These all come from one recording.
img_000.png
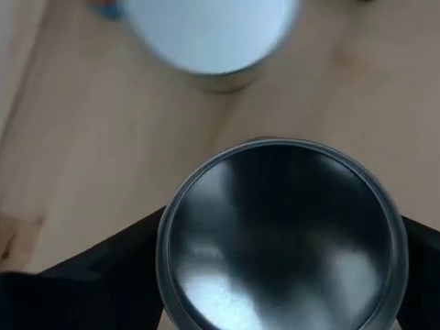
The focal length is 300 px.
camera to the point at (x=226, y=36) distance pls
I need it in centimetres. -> Roughly 11.4 cm.
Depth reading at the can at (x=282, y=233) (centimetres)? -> Roughly 8.0 cm.
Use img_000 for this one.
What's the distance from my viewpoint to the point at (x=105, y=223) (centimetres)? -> Roughly 22.9 cm.
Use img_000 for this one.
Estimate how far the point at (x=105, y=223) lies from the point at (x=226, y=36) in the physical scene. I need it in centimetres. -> Roughly 17.2 cm.
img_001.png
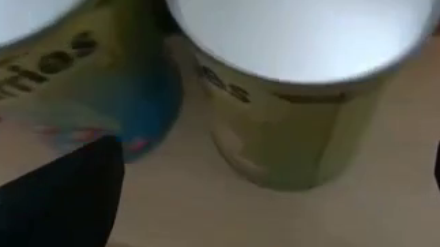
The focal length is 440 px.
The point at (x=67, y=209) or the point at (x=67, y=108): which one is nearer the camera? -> The point at (x=67, y=209).
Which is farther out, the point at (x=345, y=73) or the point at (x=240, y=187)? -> The point at (x=240, y=187).
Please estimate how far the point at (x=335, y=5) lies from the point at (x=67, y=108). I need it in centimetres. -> Roughly 9.0 cm.
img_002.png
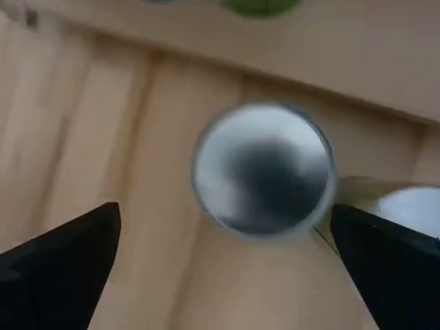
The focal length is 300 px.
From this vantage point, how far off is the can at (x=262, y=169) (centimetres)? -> Roughly 14.1 cm.
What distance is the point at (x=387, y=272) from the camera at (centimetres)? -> Roughly 8.3 cm.
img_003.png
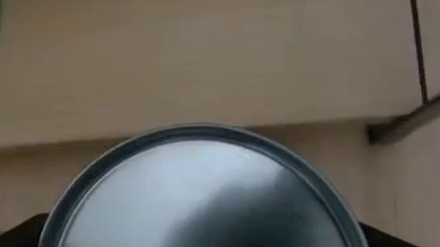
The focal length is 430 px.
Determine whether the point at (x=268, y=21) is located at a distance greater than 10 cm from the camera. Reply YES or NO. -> YES.
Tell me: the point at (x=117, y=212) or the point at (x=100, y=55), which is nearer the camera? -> The point at (x=117, y=212).
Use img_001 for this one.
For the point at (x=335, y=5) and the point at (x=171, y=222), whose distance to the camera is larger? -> The point at (x=171, y=222).
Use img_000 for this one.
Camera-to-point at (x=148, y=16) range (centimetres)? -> Roughly 11.3 cm.
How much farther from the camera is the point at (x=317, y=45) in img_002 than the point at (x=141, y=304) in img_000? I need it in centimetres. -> 12.1 cm.
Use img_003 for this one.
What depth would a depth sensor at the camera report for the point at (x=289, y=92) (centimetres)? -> Roughly 16.8 cm.
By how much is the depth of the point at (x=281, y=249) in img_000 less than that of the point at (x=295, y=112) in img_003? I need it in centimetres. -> 8.6 cm.
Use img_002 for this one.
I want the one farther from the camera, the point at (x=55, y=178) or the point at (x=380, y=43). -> The point at (x=55, y=178).
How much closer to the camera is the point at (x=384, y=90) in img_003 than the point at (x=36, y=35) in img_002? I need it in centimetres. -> 9.2 cm.
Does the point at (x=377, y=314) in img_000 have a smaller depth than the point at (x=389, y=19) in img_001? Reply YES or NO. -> YES.
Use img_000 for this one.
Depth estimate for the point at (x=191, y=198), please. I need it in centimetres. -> Roughly 8.4 cm.
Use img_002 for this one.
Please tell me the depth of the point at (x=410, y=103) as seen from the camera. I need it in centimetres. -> Roughly 18.6 cm.
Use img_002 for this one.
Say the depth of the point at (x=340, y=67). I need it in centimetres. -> Roughly 19.1 cm.
